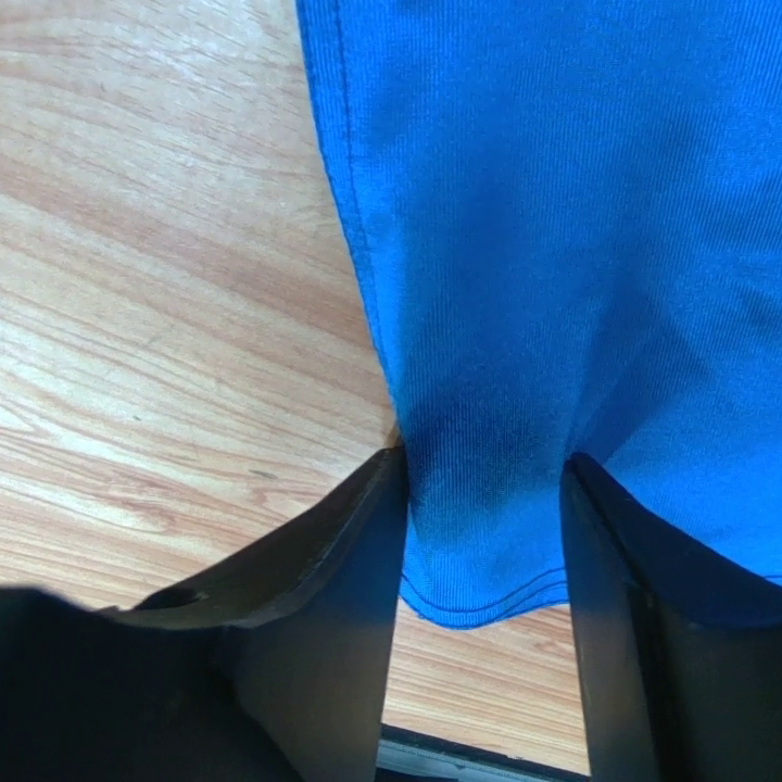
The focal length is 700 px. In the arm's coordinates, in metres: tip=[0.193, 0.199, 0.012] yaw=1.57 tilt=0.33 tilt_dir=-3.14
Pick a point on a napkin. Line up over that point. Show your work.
Napkin: at (779, 244)
Going straight down, the gripper lands at: (482, 469)
Gap right in the image: about 0.053 m
Gap up in the image: about 0.050 m
Image right, in the arm's axes = (cos(yaw), sin(yaw)) = (cos(1.57), sin(1.57)) = (0.001, 1.000)
Image up, in the arm's axes = (-sin(yaw), cos(yaw)) = (-1.000, 0.001)
Move = gap right * image right + gap up * image up = 0.053 * (0.001, 1.000) + 0.050 * (-1.000, 0.001) = (-0.050, 0.053) m
Target = tip + move = (0.193, 0.199) + (-0.050, 0.053) = (0.143, 0.252) m
Length of the move = sqrt((-0.050)^2 + 0.053^2) = 0.073 m
Lined up before moving (within 0.02 m)? 0.073 >= 0.02, so no
